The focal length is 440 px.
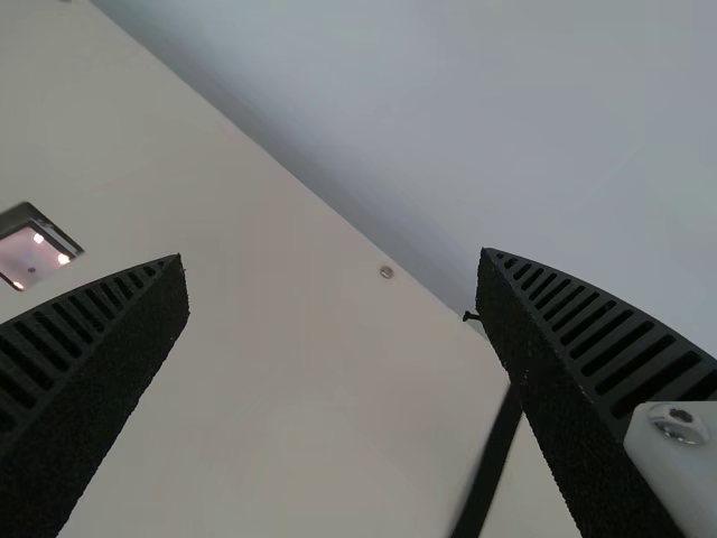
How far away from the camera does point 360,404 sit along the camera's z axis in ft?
1.19

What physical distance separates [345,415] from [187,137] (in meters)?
0.30

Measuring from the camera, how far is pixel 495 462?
1.262 feet

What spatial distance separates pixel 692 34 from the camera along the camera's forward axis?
0.27 meters

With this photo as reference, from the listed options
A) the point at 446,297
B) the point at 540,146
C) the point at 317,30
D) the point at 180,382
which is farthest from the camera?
the point at 446,297

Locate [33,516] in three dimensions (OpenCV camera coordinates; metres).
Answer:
(-0.050, 0.038, 0.066)

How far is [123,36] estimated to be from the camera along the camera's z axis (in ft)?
1.48

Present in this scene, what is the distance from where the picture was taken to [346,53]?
0.38 metres

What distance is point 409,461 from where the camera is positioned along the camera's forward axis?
0.35 meters

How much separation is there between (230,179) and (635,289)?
0.38 metres

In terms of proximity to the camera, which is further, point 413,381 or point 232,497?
point 413,381

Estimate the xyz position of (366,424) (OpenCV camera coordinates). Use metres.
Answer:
(0.006, 0.126, 0.356)

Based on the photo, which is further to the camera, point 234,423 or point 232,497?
point 234,423

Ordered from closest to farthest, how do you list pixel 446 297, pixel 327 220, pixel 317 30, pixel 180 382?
1. pixel 180 382
2. pixel 317 30
3. pixel 327 220
4. pixel 446 297

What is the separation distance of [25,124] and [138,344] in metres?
0.38

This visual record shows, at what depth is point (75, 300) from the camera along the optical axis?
9.3 centimetres

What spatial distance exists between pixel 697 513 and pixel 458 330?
1.290 ft

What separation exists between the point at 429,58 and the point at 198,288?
0.26 m

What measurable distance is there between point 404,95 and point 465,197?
10.7 cm

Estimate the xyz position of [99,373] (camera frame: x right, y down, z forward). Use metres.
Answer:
(-0.049, 0.020, 0.083)

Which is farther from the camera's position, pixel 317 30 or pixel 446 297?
pixel 446 297

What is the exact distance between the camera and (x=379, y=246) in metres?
0.48

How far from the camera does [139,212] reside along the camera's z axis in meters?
0.37
